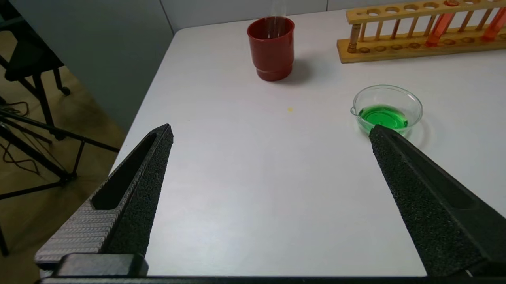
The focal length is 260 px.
The true width of the dark red cup @ (271, 49) is 3 in.
Judging from the image, the dark red cup @ (271, 49) is about 4 in long.
The dark red cup @ (271, 49) appears at a camera distance of 17 in.
